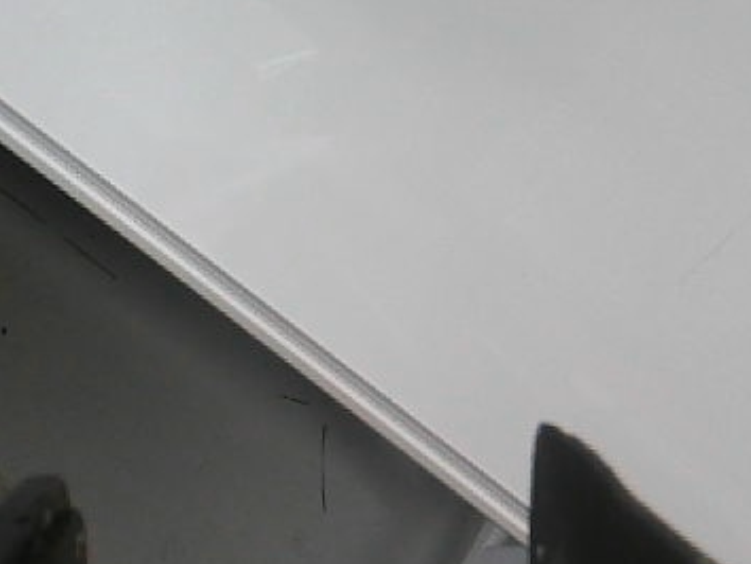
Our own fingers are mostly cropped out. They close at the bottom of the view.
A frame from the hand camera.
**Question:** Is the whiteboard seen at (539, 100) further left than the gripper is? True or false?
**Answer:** False.

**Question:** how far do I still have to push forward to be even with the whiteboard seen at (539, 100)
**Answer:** Something like 257 millimeters.

